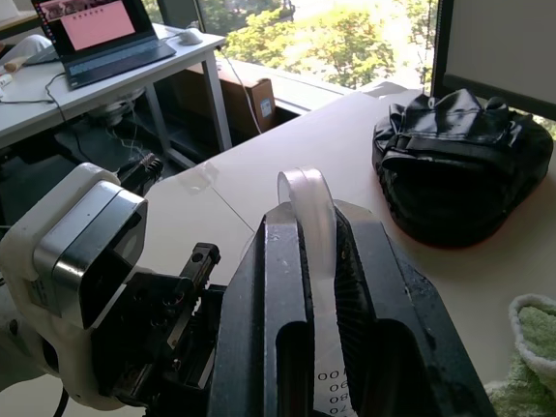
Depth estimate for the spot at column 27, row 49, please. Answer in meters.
1.254 m
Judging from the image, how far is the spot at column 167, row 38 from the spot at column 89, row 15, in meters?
0.206 m
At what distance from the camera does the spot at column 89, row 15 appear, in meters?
0.996 m
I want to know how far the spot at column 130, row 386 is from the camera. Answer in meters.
0.152 m
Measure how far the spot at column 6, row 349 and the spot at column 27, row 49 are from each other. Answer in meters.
1.424 m
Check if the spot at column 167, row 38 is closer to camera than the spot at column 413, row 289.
no
